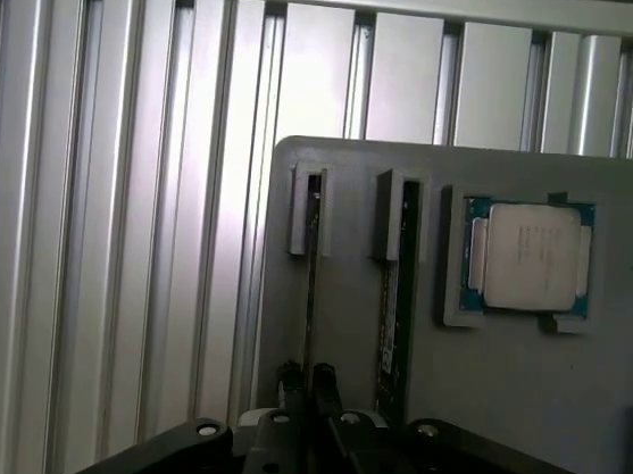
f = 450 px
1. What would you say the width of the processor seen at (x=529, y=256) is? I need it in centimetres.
It's about 5.1 cm across.
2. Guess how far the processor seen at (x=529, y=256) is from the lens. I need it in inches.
It's 7.0 in away.
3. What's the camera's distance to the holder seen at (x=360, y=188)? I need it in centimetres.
I'd say 18.9 cm.
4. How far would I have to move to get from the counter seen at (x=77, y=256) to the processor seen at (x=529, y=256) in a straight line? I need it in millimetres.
~189 mm
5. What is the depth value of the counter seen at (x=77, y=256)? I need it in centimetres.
Around 19.7 cm.
